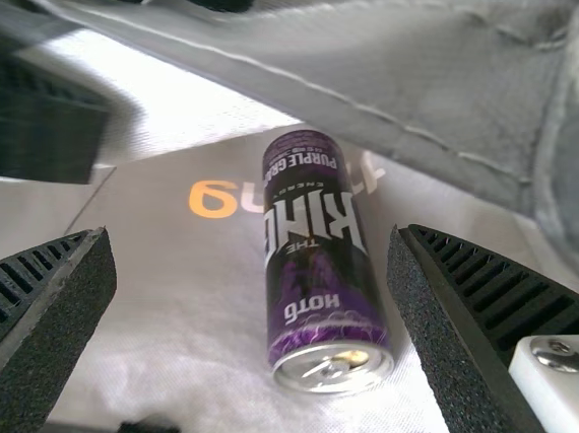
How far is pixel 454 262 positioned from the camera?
0.309 feet

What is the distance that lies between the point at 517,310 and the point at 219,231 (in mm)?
221

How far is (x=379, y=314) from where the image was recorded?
0.196 meters

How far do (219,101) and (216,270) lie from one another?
163 millimetres

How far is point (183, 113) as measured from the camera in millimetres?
109

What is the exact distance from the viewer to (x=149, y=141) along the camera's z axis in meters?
0.115

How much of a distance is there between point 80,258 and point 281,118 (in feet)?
0.205

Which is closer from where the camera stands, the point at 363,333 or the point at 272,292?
the point at 363,333

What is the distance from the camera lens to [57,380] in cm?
8.2

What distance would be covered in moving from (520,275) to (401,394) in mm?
127

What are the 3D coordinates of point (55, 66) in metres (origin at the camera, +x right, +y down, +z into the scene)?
(-0.063, -0.040, 0.104)

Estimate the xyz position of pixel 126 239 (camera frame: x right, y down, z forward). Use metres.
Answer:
(-0.111, 0.016, 0.268)

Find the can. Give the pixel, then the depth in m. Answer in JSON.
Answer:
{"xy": [321, 274], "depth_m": 0.202}

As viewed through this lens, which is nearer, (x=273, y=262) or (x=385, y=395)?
(x=385, y=395)

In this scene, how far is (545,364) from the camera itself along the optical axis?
0.060 meters

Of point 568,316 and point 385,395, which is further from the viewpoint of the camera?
point 385,395

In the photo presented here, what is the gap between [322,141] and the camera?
0.893 feet

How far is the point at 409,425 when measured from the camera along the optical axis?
181 mm
